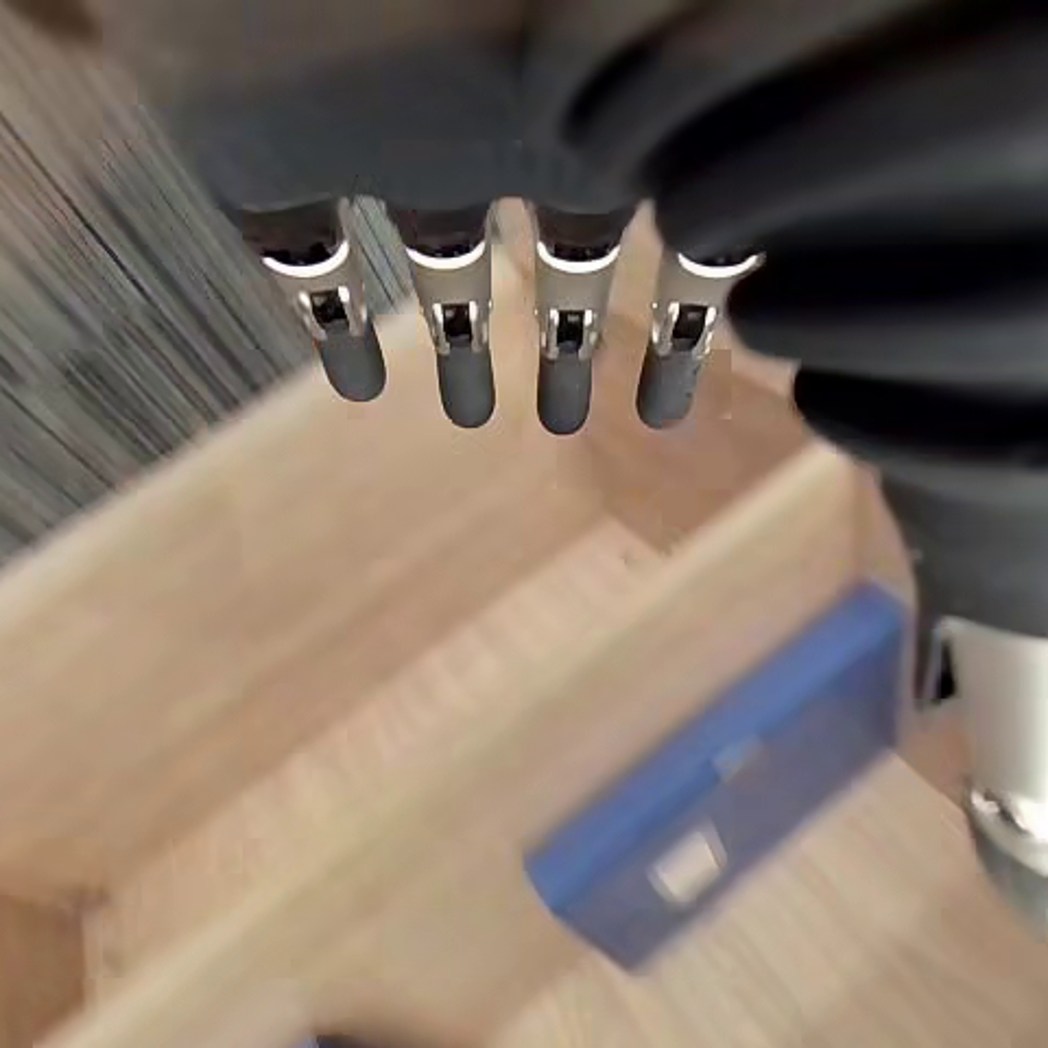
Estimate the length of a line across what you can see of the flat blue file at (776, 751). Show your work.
Real size ≈ 28.7 cm
Opposite edges: (563, 925), (901, 651)
Size in the image = √((901 - 563)² + (925 - 651)²) = 435 px
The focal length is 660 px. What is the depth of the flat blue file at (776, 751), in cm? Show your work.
Depth = focal length × real size / size in the image = 660 × 28.7 / 435 = 43.5 cm
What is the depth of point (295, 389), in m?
0.626
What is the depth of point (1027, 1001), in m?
0.483
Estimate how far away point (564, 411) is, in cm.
16.6
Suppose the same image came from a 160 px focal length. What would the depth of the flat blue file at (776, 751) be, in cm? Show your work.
Depth = focal length × real size / size in the image = 160 × 28.7 / 435 = 10.6 cm
